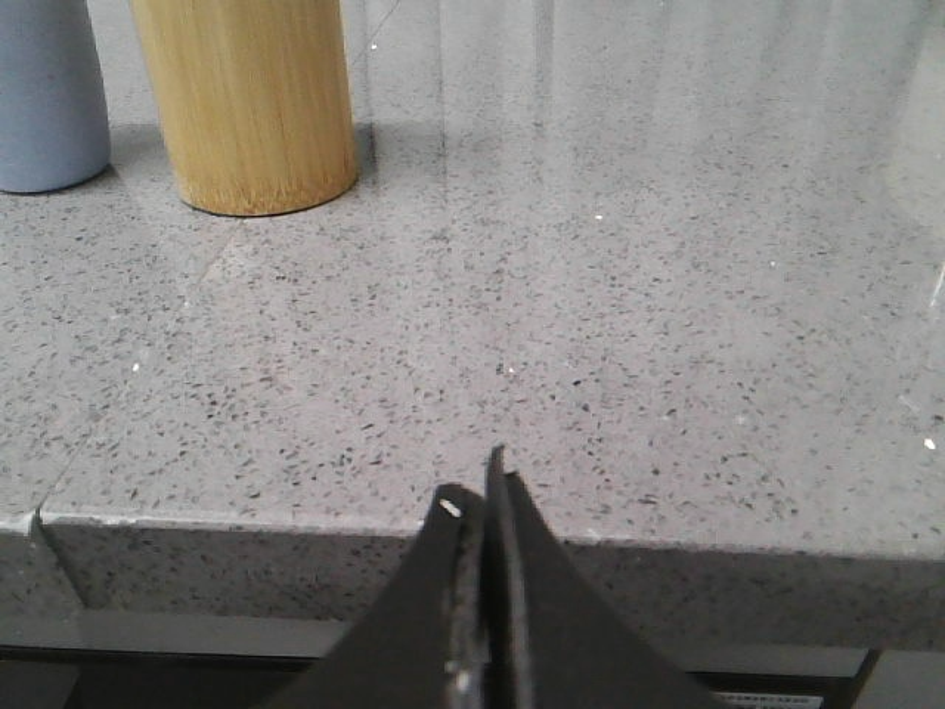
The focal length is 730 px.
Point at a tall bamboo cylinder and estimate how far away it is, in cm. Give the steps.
Pixel: (247, 73)
Endpoints: (159, 112), (347, 91)
Apparent size = √((347 - 159)² + (112 - 91)²) = 189 px
Real size ≈ 7.5 cm
Distance = focal length · real size / apparent size = 730 · 7.5 / 189 = 29.0 cm
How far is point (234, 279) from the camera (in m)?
0.27
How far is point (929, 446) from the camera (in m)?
0.19
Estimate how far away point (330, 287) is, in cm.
26.1
